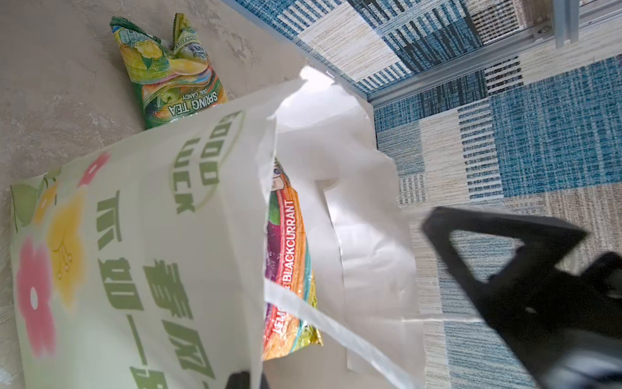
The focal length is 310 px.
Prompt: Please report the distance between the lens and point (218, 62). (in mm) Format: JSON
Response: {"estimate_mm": 456}

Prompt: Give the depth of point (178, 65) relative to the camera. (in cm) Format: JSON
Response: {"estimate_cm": 33.8}

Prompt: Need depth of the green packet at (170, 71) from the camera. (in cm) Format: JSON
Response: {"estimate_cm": 33.4}

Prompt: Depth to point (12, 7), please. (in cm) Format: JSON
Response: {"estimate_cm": 24.6}

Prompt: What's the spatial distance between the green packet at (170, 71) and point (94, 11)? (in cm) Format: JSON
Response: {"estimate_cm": 10.0}

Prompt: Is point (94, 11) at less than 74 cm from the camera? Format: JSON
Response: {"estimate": true}

